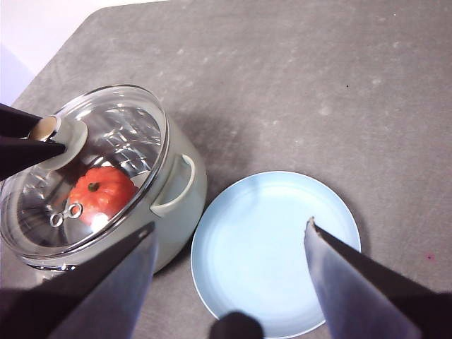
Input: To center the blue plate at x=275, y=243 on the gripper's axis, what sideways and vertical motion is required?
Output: The gripper should go 2.2 inches right and 6.2 inches down.
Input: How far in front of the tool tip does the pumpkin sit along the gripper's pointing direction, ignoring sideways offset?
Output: 9.6 inches more.
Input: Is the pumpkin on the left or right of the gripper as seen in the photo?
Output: Easy: left.
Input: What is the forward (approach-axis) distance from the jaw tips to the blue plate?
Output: 8.6 inches or so.
